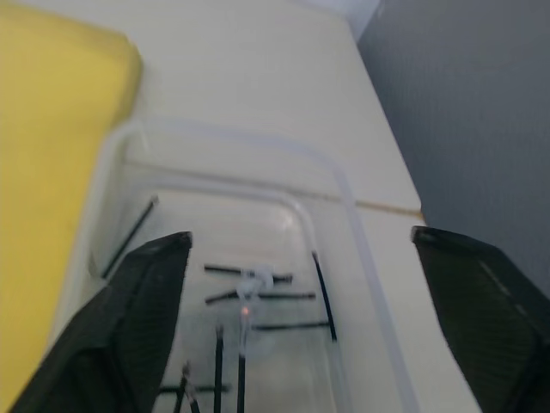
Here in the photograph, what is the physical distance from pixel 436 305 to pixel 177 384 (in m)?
0.124

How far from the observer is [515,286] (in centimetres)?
6.6

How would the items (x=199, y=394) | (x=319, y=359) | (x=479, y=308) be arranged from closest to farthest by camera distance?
(x=479, y=308)
(x=199, y=394)
(x=319, y=359)

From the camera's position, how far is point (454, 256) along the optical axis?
0.267ft

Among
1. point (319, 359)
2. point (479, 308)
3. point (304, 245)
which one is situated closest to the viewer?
point (479, 308)

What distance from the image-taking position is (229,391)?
0.165 meters

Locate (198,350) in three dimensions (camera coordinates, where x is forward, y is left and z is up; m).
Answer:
(0.170, 0.038, -0.073)

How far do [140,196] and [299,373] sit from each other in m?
0.146

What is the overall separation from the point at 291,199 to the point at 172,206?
93 millimetres

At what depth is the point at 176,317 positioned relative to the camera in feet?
0.296

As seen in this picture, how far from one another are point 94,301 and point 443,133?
0.426m

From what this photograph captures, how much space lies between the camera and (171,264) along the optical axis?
0.087 metres

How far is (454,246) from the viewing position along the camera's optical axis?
8.2 cm

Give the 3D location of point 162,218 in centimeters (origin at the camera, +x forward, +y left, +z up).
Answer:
(20.9, 6.9, -0.8)

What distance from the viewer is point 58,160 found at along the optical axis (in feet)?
0.670

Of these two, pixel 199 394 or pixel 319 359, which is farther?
pixel 319 359

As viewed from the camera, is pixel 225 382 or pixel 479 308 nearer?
pixel 479 308

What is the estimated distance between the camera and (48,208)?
184mm

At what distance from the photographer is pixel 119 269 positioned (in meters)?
0.072

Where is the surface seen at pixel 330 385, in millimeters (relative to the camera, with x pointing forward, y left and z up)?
(187, -31, -100)

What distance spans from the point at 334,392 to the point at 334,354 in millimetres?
21

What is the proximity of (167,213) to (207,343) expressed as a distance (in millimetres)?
84

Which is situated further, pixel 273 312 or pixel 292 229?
pixel 292 229
